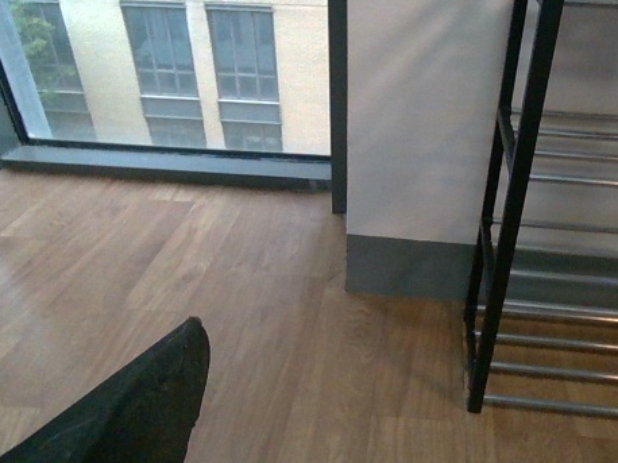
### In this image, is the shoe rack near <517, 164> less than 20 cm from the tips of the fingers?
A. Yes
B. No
B

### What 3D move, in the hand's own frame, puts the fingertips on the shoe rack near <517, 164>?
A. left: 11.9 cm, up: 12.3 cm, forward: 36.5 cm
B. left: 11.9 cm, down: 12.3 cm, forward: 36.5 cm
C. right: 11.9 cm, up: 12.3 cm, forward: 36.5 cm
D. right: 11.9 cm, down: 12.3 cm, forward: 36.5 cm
D

